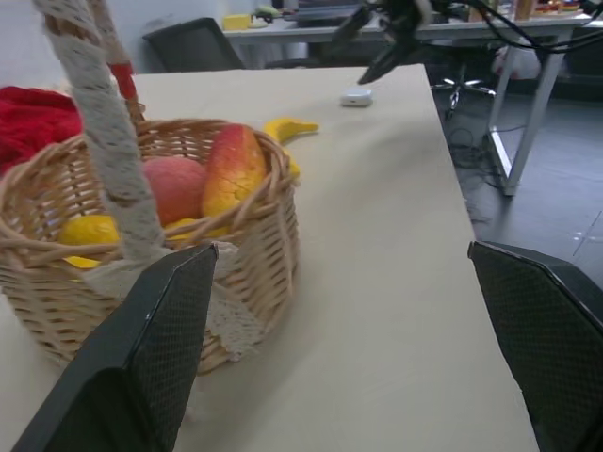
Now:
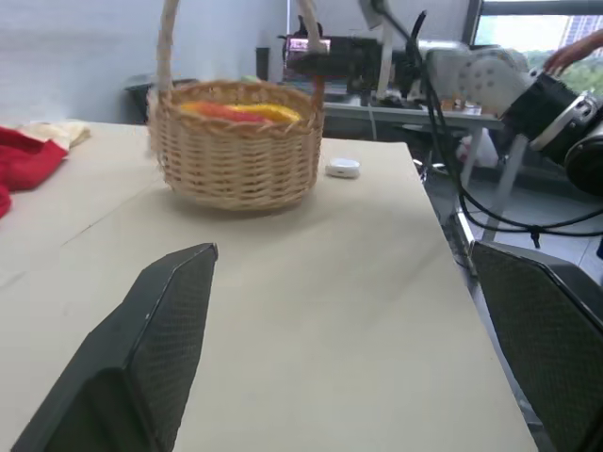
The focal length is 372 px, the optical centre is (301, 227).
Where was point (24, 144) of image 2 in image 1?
[62, 103]
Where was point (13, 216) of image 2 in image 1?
hidden
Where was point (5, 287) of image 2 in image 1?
hidden
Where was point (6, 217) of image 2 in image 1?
hidden
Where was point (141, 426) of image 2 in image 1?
on the gripper
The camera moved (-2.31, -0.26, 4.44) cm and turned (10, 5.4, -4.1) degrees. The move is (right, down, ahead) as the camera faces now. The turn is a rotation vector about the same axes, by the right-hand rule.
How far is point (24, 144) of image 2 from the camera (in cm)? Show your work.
Match in image 1: (62, 103)
Lens distortion: small
With the camera's turn undone = (62, 103) rotated by (-10, -5.4, 4.1) degrees = (30, 148)
Shift in x = 30 − 24 = 6 px, too small to triangulate
Depth by eye ≈ 58.8 cm
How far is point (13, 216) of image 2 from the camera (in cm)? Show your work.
Match in image 1: hidden, so can't triangulate
Depth by eye ≈ 42.4 cm
